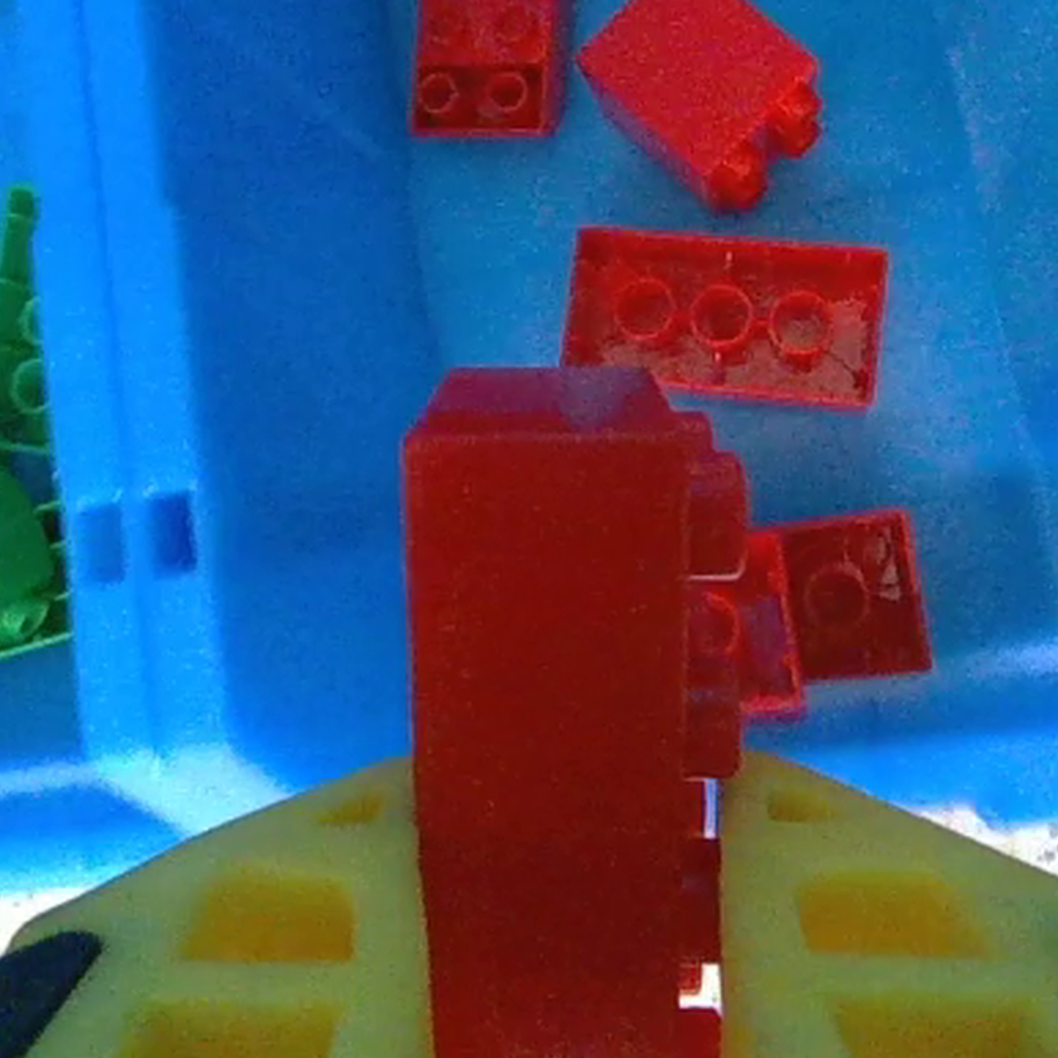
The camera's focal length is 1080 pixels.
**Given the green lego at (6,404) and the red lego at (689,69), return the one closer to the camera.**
red lego

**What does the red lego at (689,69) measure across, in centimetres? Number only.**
4.7

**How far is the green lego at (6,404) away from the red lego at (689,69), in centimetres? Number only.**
17.8

